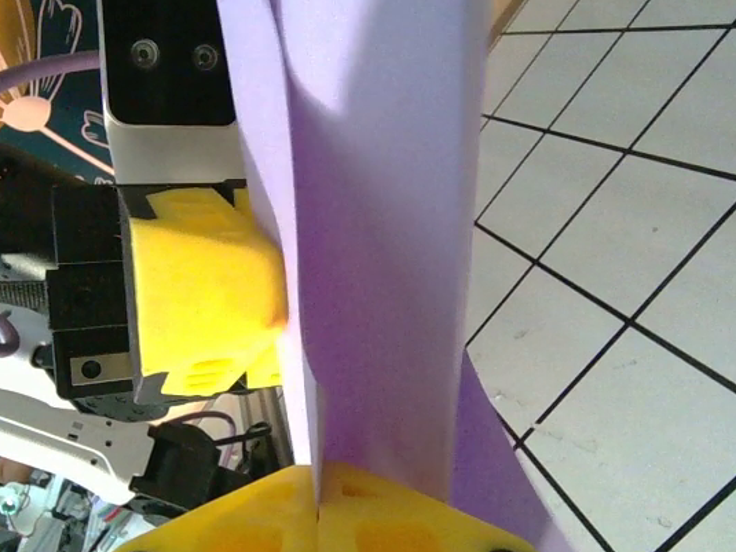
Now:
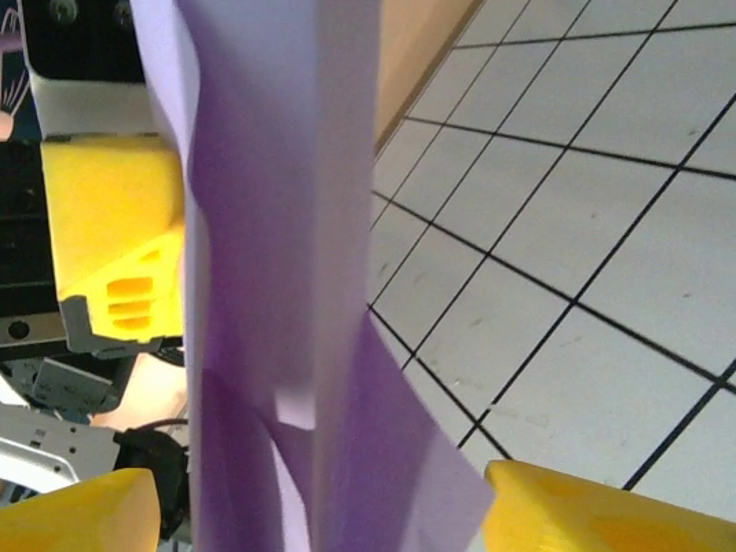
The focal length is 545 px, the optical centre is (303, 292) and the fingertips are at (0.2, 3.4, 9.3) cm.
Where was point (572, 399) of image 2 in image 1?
[625, 427]
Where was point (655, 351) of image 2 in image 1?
[718, 383]
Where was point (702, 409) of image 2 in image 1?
out of view
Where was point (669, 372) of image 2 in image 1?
[732, 406]
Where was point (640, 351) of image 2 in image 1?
[701, 381]
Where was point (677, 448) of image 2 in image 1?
out of view
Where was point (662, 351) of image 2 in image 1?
[725, 383]
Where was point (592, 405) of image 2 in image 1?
[646, 435]
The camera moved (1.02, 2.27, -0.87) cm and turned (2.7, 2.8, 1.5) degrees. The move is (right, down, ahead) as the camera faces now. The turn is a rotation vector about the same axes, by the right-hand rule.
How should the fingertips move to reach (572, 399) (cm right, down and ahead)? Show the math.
Match in image 1: (625, 427)
Lens distortion: small
Corrected for the turn = (625, 427) rotated by (-2.7, -2.8, -1.5) degrees = (597, 442)
Parallax in y = 442 - 399 = 43 px
Pixels from centre = 442 - 292 = 150 px
Depth = (focal length × move down - pixels from centre × move ahead) / parallax = (545 × 2.27 - 150 × (-0.87)) / 43 = (1237.15 - (-130.5)) / 43 = 1367.65 / 43 = 31.8 cm
Right of the camera ≈ 15.9 cm
Down from the camera ≈ 6.4 cm
From the fingertips = (right, down, depth) - fingertips = (15.9, 6.4, 31.8) - (0.2, 3.4, 9.3) = (15.7, 3.0, 22.5) cm
Between the fingers? no
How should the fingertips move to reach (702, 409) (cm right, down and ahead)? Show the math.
Match in image 1: out of view, so can't triangulate
Depth by eye ≈ 25.4 cm
Right of the camera ≈ 18.8 cm
Down from the camera ≈ 5.5 cm
From the fingertips = (right, down, depth) - fingertips = (18.8, 5.5, 25.4) - (0.2, 3.4, 9.3) = (18.6, 2.1, 16.1) cm
Between the fingers? no
